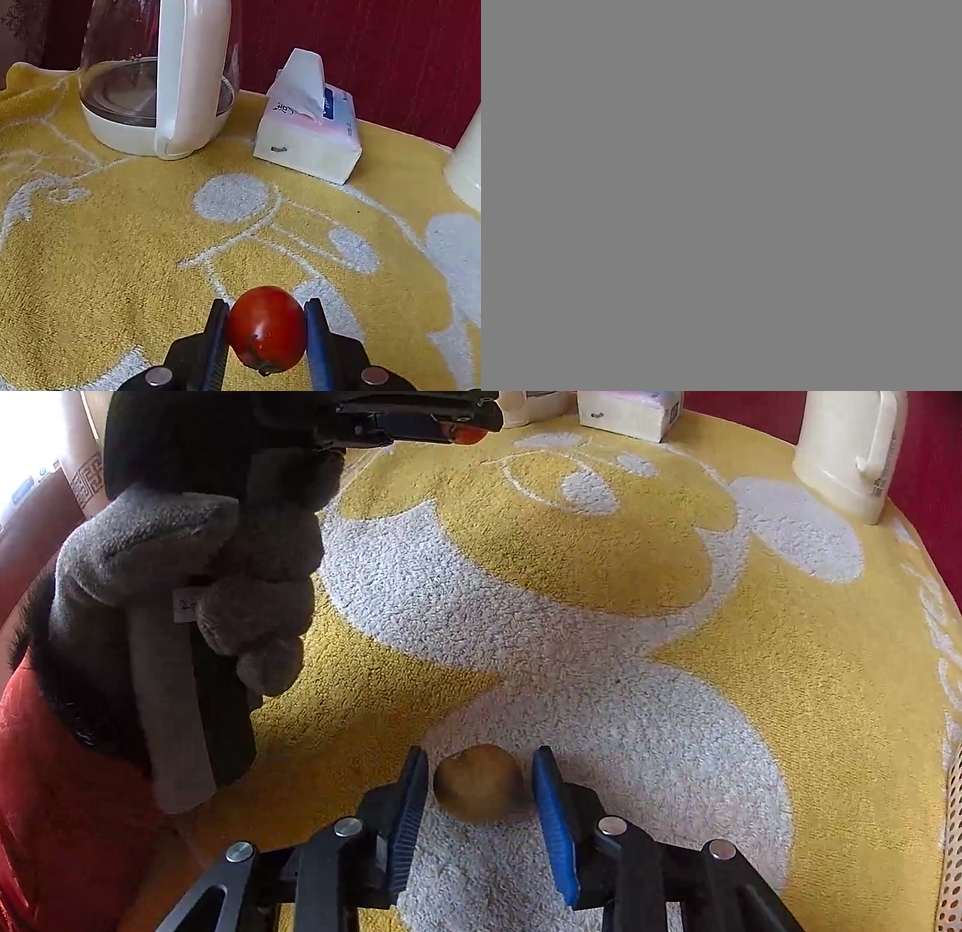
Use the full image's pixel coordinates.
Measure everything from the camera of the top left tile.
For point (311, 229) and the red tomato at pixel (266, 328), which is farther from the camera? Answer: Point (311, 229)
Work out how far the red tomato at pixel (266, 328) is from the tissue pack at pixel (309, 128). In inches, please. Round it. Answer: 9 inches
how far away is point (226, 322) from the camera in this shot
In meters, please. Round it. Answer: 0.11 meters
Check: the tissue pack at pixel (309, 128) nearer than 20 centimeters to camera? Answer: No
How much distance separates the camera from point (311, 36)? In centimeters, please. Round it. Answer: 76 centimeters
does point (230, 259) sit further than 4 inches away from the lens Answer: Yes
